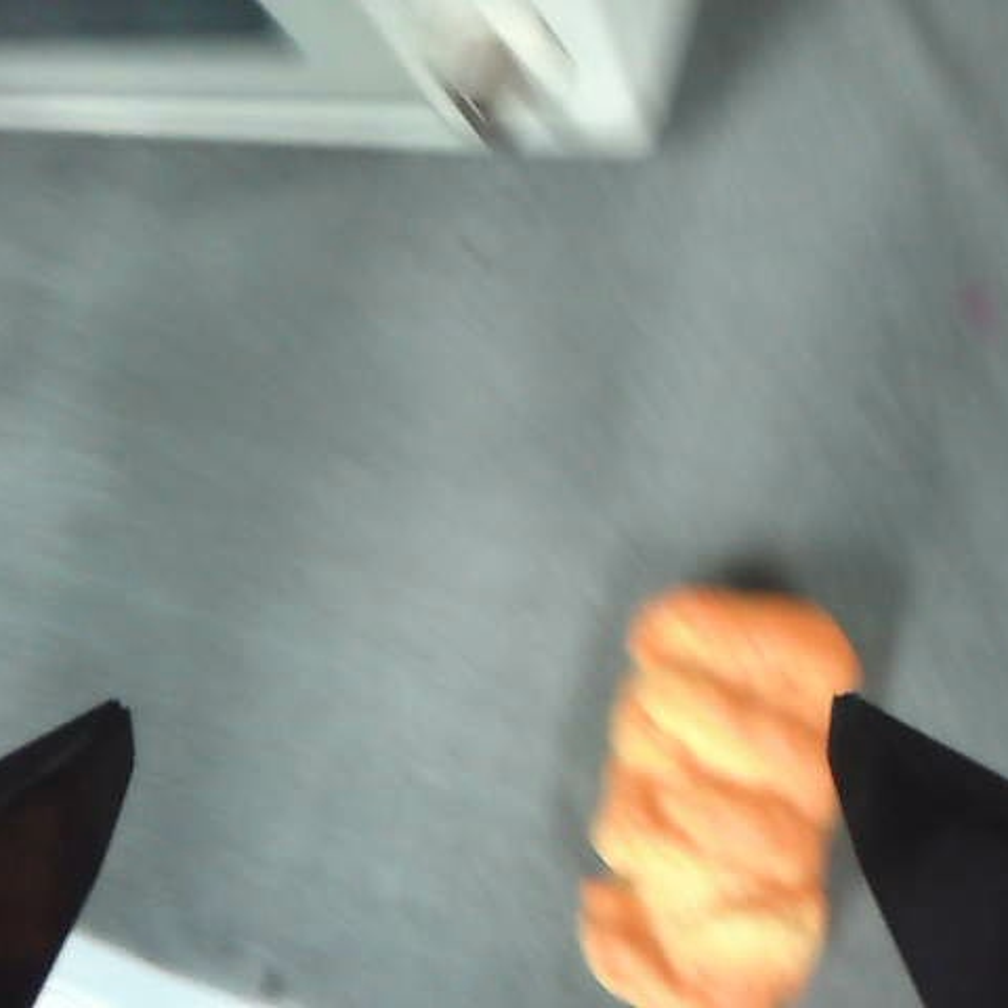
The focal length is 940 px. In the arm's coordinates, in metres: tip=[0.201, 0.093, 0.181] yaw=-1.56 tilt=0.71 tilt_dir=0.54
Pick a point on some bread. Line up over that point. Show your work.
Bread: pixel (725, 788)
Spot straight below the gripper: (682, 728)
Error right in the picture ≈ 0.010 m
Error up in the picture ≈ -0.014 m
Picture right, in the arm's axes = (cos(yaw), sin(yaw)) = (cos(-1.56), sin(-1.56)) = (0.011, -1.000)
Picture up, in the arm's axes = (-sin(yaw), cos(yaw)) = (1.000, 0.011)
Move = error right × picture right + error up × picture up = 0.010 × (0.011, -1.000) + (-0.014) × (1.000, 0.011) = (-0.014, -0.010) m
Target = tip + move = (0.201, 0.093) + (-0.014, -0.010) = (0.187, 0.083) m
Length of the move = √((-0.014)² + (-0.010)²) = 0.017 m
Lined up before moving (within 0.02 m)? 0.017 < 0.02, so yes
